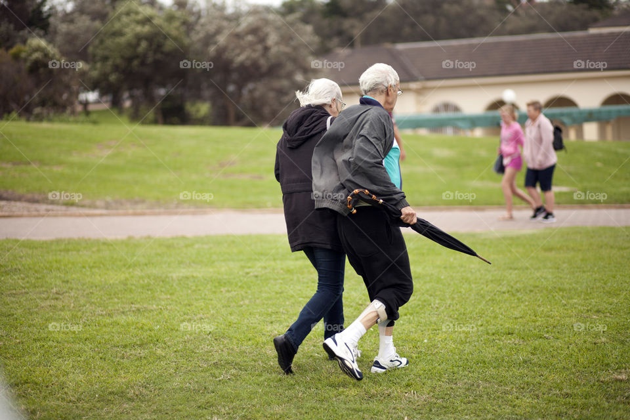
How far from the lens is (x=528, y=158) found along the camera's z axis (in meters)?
10.3

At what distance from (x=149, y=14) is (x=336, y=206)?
32.7m

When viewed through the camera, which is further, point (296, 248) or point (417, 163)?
point (417, 163)

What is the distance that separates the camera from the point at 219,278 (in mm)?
6629

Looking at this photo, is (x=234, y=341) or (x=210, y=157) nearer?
(x=234, y=341)

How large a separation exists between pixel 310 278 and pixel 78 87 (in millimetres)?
23454

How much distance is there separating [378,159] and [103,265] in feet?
15.9

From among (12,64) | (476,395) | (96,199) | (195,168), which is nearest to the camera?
(476,395)

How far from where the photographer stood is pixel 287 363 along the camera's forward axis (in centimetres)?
393

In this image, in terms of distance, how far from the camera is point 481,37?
47.7 meters

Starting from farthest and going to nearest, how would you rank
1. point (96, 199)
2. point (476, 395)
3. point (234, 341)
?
1. point (96, 199)
2. point (234, 341)
3. point (476, 395)

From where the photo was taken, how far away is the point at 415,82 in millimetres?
34000

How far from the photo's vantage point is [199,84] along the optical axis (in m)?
36.1

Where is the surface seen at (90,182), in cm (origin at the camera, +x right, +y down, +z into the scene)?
(-598, -74, 1490)

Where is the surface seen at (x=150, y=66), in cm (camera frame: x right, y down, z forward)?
(-1001, -873, 3400)

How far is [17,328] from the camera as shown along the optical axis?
4797 mm

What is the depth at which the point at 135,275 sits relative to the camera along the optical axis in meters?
6.71

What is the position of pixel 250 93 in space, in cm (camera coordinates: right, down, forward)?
(-399, -718, 3444)

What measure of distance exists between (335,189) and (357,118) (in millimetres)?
502

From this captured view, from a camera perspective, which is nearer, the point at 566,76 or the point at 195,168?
the point at 195,168

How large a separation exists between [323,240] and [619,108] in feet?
89.8

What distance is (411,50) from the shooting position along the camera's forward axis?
124 ft

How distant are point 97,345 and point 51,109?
76.1 feet
